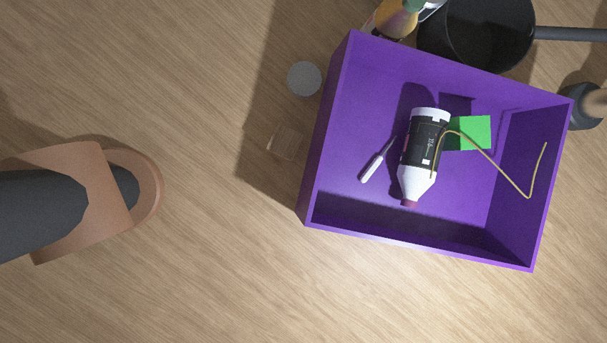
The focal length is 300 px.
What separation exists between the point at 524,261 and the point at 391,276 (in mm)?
227

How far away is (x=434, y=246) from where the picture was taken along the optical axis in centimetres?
49.6

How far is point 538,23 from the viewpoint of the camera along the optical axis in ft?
2.064

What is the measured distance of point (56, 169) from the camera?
1.080ft

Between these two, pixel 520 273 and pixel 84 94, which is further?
pixel 520 273

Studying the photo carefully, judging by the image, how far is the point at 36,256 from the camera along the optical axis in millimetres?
329

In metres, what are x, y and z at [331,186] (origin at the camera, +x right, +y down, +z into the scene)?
(0.052, 0.028, 0.574)

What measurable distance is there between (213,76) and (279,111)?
0.130m

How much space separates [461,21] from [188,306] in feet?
2.448

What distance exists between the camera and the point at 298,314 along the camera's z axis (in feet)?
1.895

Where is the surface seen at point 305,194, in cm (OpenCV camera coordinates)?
(0.3, 3.7, 50.1)

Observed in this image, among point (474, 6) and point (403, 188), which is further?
point (474, 6)

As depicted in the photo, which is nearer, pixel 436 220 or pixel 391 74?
pixel 391 74

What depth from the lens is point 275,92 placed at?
55.4cm

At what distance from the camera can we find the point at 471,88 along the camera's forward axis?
0.545 meters

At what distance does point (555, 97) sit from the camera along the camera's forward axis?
1.656ft

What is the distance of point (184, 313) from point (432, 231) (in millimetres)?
495

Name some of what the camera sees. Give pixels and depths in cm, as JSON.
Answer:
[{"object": "pot", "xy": [492, 33], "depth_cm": 60.7}, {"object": "cube", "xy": [470, 131], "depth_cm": 54.6}, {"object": "cylinder", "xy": [303, 79], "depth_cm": 53.4}, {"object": "screwdriver", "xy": [374, 163], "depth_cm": 57.2}]
